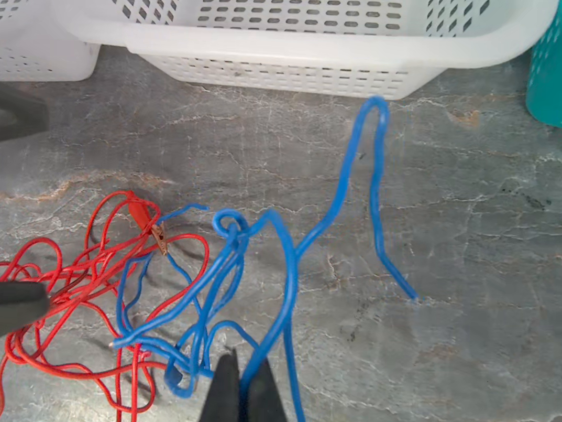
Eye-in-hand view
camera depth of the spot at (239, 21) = 28.7 cm
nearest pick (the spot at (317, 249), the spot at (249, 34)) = The spot at (249, 34)
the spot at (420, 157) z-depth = 25.8 cm
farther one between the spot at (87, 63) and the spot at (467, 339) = The spot at (87, 63)
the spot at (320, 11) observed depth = 28.2 cm
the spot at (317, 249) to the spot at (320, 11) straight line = 18.1 cm
